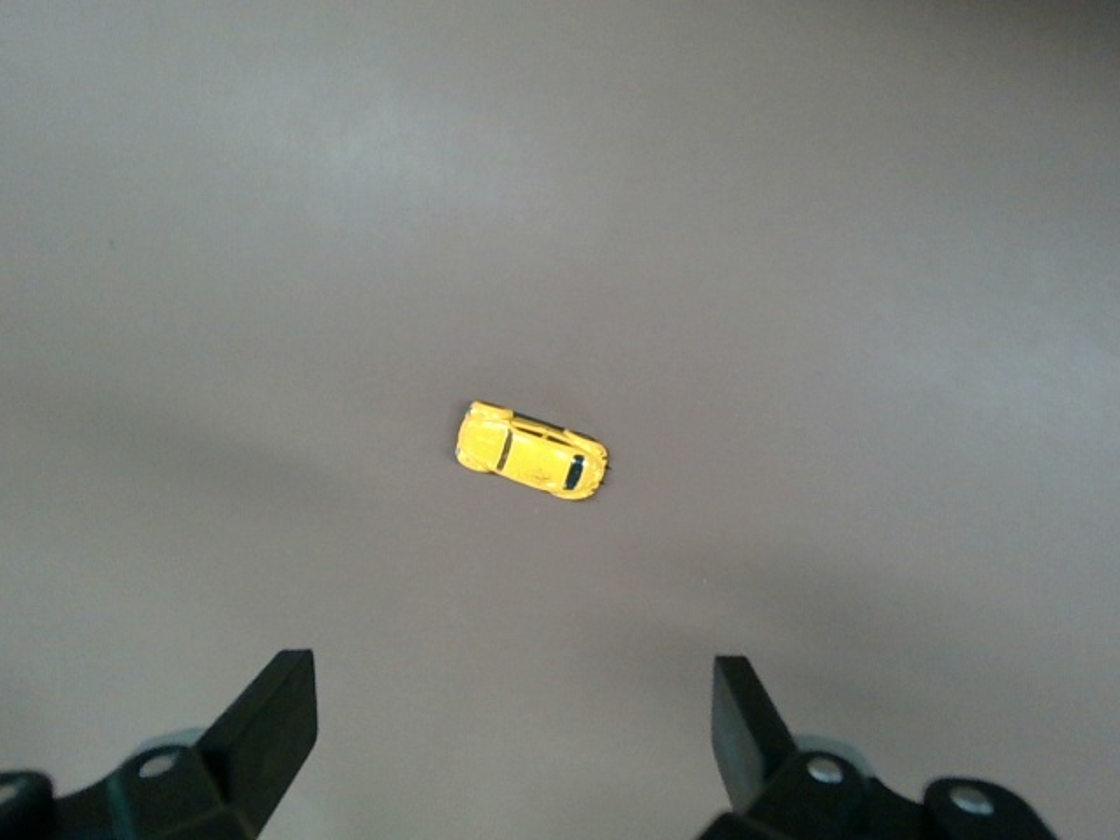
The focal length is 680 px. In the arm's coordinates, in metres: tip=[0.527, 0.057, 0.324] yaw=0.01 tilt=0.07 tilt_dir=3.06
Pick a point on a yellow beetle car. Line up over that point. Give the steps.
Yellow beetle car: pixel (553, 459)
Spot straight below the gripper: (576, 460)
Gap right in the picture ≈ -0.016 m
Gap up in the picture ≈ 0.002 m
Picture right, in the arm's axes = (cos(yaw), sin(yaw)) = (cos(0.01), sin(0.01)) = (1.000, 0.010)
Picture up, in the arm's axes = (-sin(yaw), cos(yaw)) = (-0.010, 1.000)
Move = gap right · picture right + gap up · picture up = -0.016 · (1.000, 0.010) + 0.002 · (-0.010, 1.000) = (-0.016, 0.002) m
Target = tip + move = (0.527, 0.057) + (-0.016, 0.002) = (0.511, 0.059) m
Length of the move = √((-0.016)² + 0.002²) = 0.016 m
Lined up before the move (within 0.02 m)? 0.016 < 0.02, so yes
